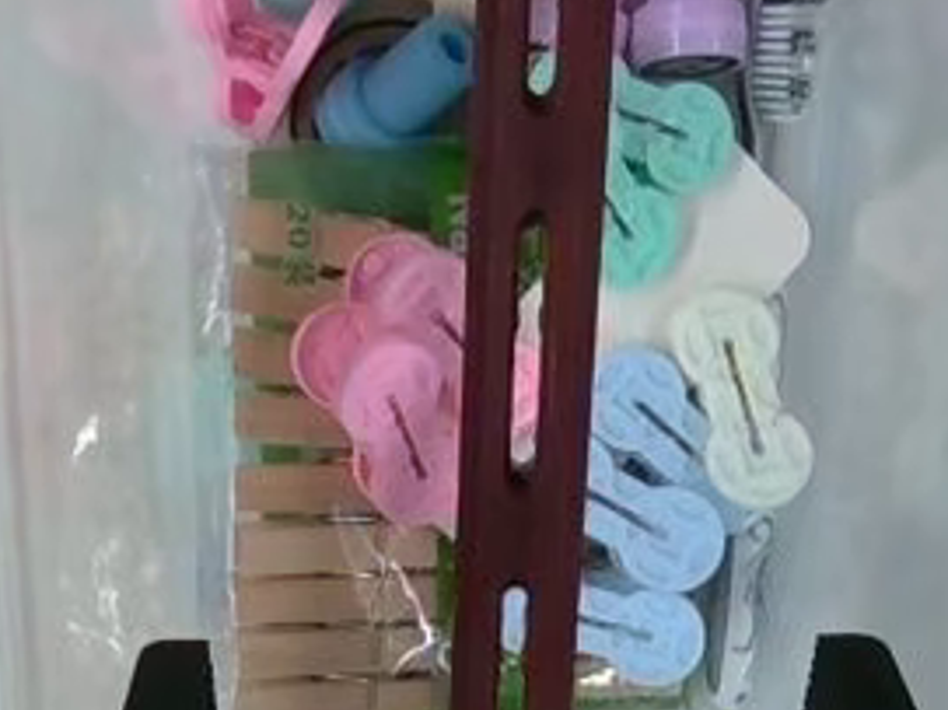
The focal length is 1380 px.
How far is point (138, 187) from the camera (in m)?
0.33
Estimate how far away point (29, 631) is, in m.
0.24
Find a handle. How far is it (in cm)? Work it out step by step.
Position in the image: (543, 120)
Edge pixels: (465, 331), (597, 339)
Size in pixels = √((597 - 465)² + (339 - 331)²) = 132 px
Physical size ≈ 1.8 cm
Depth = focal length · physical size / size in pixels = 1380 · 1.8 / 132 = 18.8 cm
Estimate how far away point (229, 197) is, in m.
0.34
